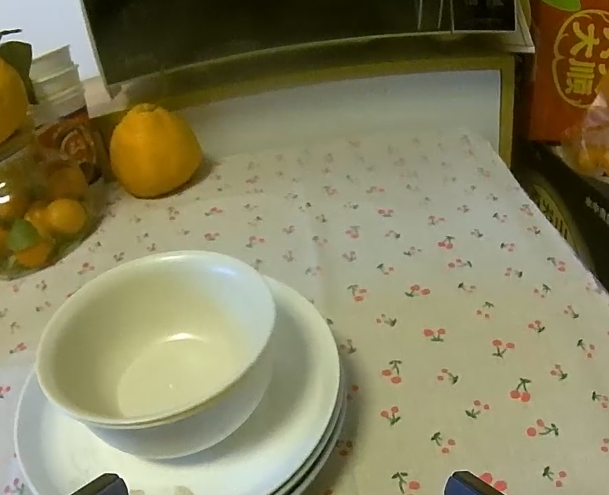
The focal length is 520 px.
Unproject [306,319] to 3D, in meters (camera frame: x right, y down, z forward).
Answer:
(0.001, 0.036, 0.261)

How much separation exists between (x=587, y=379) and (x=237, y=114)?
0.454 metres

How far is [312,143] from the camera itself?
57.8 cm

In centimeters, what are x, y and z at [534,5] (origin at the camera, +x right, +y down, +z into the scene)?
(30.2, -33.9, 59.5)

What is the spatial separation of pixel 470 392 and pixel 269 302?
0.126 meters

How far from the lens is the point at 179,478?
0.215 metres

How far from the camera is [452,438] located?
241 millimetres

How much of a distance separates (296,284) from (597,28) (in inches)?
23.67

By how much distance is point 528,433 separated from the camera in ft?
0.771

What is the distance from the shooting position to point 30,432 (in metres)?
0.226

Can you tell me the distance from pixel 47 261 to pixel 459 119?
0.475 m

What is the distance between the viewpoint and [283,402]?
0.237 meters

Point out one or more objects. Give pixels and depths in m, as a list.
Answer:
- white bowl [153, 354]: 0.258 m

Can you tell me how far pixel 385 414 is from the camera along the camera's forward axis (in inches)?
10.23

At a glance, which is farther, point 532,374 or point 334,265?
point 334,265

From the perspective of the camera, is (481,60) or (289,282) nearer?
(289,282)

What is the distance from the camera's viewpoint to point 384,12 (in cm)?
48.1

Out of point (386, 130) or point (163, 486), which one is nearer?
point (163, 486)
